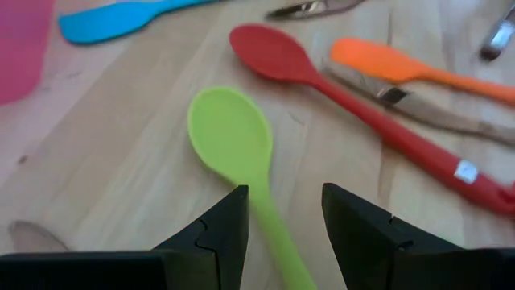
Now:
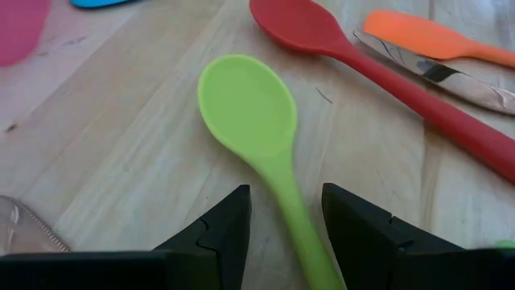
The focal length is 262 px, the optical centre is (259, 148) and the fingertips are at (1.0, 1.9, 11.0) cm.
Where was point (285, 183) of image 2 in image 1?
[263, 200]
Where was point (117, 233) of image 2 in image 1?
[123, 246]
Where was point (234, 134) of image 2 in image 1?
[219, 160]
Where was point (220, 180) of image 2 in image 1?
[209, 200]
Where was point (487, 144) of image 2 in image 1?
[430, 158]
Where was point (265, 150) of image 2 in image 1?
[246, 171]
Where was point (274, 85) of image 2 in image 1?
[253, 114]
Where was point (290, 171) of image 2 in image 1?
[268, 189]
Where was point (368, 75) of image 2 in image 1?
[335, 99]
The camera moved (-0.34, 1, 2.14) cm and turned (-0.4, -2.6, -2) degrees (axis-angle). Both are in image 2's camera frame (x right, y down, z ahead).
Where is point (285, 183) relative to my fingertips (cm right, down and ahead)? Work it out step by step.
Match in image 1: (263, 200)
Lens distortion: small
Corrected for the turn = (263, 200) rotated by (0.4, 2.6, 2) degrees = (273, 198)
Disparity in y = 198 - 183 = 15 px
Pixels from centre = 198 - 148 = 50 px
Depth = (focal length · move down - pixels from centre · move ahead) / disparity = (262 · 1 - 50 · 2.14) / 15 = (262 - 107) / 15 = 155 / 15 = 10.3 cm
Right of the camera = (x - centre x) · depth / focal length = (285 - 259) · 10.3 / 262 = 1.0 cm
Down from the camera = (y - centre y) · depth / focal length = (183 - 148) · 10.3 / 262 = 1.4 cm
From the fingertips = (right, down, depth) - fingertips = (1.0, 1.4, 10.3) - (1.0, 1.9, 11.0) = (0.0, -0.5, -0.7) cm
Is that point where the fingertips would close? yes
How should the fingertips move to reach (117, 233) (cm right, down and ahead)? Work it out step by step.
Match in image 1: (123, 246)
Lens distortion: small
Corrected for the turn = (123, 246) rotated by (0.4, 2.6, 2) degrees = (135, 237)
Disparity in x = 135 - 117 = 18 px
Pixels from centre = 135 - 259 = -124 px
Depth = (focal length · move right - pixels from centre · move ahead) / disparity = (262 · (-0.34) - (-124) · 2.14) / 18 = (-89.08 - (-265.36)) / 18 = 176.28 / 18 = 9.8 cm
Right of the camera = (x - centre x) · depth / focal length = (117 - 259) · 9.8 / 262 = -5.3 cm
Down from the camera = (y - centre y) · depth / focal length = (233 - 148) · 9.8 / 262 = 3.2 cm
From the fingertips = (right, down, depth) - fingertips = (-5.3, 3.2, 9.8) - (1.0, 1.9, 11.0) = (-6.3, 1.3, -1.2) cm
Is that point where the fingertips would close? no
